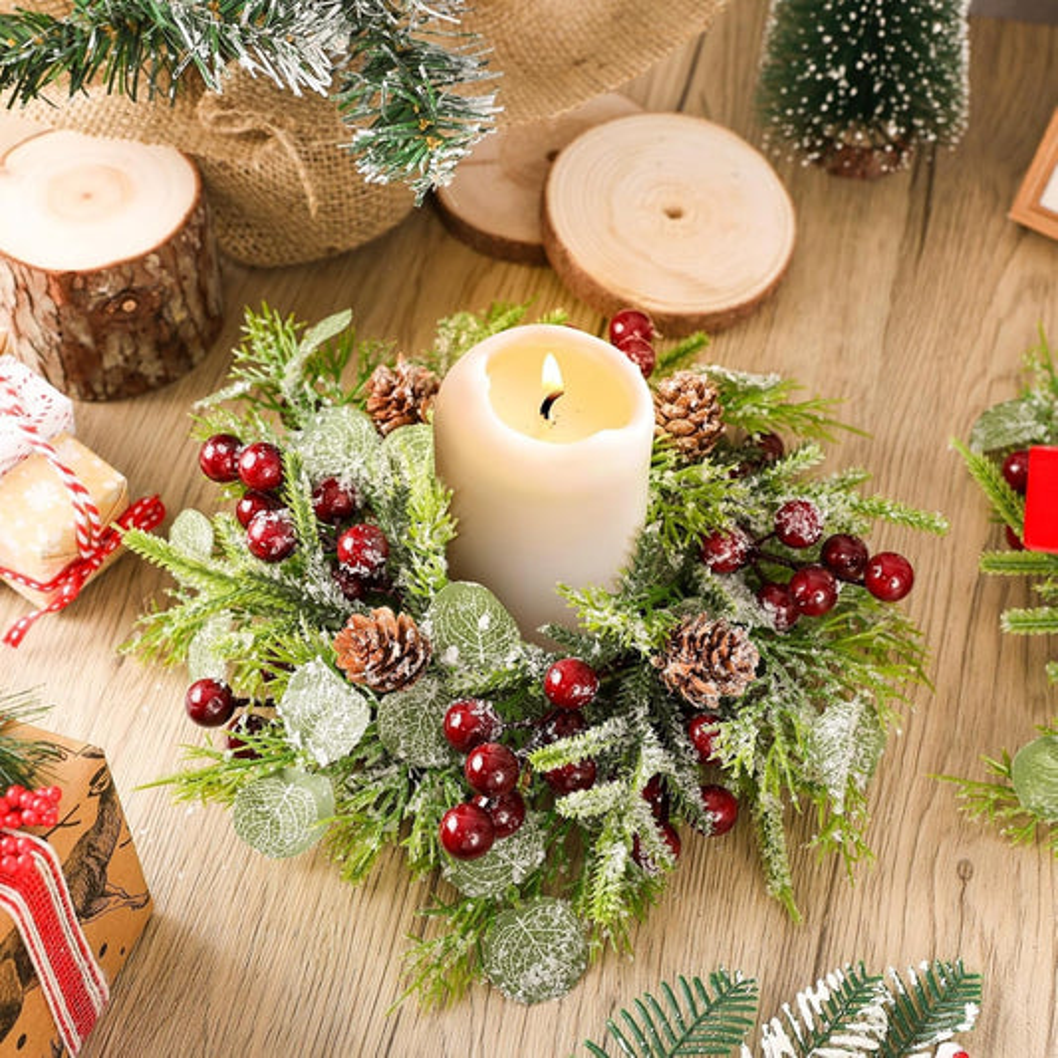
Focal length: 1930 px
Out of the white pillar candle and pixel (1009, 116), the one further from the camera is pixel (1009, 116).
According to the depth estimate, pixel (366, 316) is 82.1 cm from the camera.
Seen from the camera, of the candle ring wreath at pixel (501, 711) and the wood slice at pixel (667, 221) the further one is the wood slice.
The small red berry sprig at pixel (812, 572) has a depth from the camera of 66.3 cm.
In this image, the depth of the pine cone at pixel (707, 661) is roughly 62.7 cm.
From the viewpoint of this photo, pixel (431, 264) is 84.2 cm away.
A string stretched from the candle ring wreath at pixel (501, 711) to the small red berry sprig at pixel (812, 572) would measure 11.7 cm.
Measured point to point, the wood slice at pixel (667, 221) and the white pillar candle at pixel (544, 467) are 24.0 cm apart.
